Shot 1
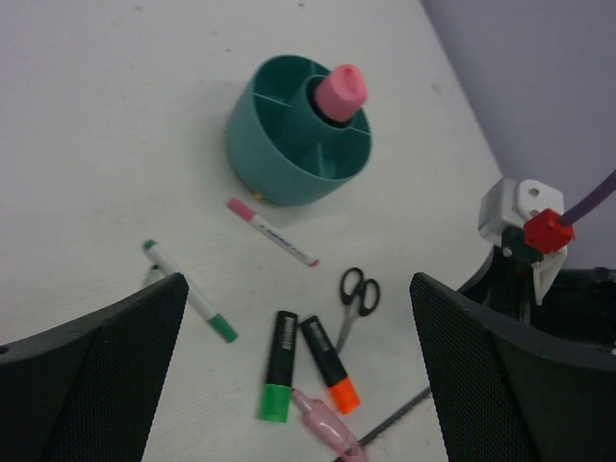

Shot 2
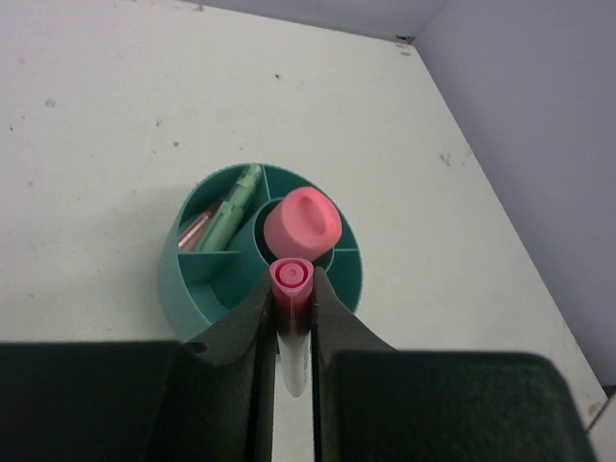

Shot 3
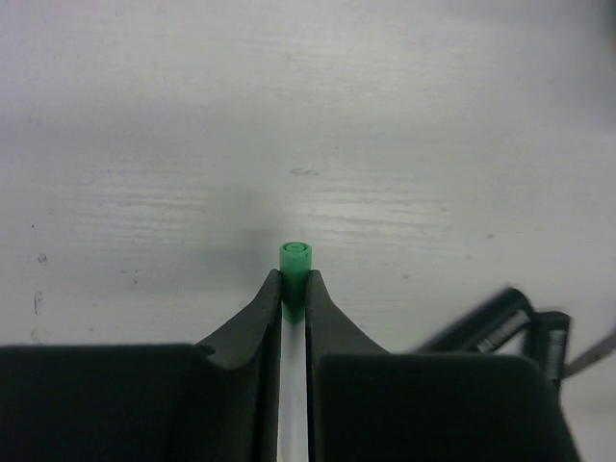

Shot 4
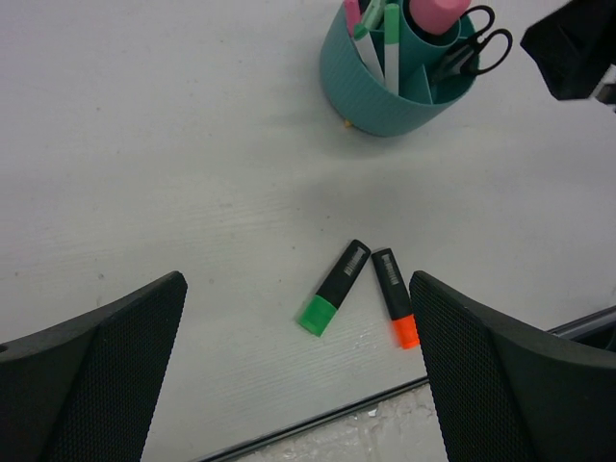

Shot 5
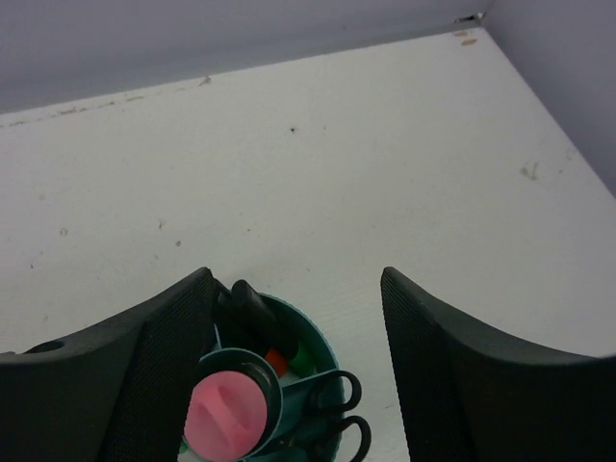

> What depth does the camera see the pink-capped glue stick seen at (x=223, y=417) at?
Close to 17.7 cm.
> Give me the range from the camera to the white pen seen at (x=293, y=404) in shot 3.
Maybe 21.2 cm.
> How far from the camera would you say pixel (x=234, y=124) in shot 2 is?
42.4 cm.
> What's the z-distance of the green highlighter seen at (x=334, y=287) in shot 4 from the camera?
I'd estimate 36.9 cm.
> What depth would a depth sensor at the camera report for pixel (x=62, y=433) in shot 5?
Its depth is about 6.2 cm.
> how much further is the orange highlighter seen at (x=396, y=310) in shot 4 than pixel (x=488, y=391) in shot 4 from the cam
Roughly 30.1 cm farther from the camera.
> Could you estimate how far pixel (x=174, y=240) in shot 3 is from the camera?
The camera is 17.2 cm from pixel (x=174, y=240) in shot 3.
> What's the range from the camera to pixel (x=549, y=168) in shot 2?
62.9 cm or so.
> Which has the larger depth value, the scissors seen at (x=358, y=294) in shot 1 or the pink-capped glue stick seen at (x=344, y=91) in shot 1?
The scissors, I'd say.
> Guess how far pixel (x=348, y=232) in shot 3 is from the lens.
Close to 18.5 cm.
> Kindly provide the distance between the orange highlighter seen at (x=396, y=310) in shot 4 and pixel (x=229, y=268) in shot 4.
17.4 cm or so.
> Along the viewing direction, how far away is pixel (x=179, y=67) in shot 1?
42.7 cm.
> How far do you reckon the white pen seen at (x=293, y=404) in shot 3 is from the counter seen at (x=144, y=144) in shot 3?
The distance is about 15.7 cm.
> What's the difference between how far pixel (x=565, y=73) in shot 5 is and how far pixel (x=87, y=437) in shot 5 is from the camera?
Close to 47.1 cm.
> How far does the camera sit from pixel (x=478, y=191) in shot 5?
It's about 45.7 cm away.
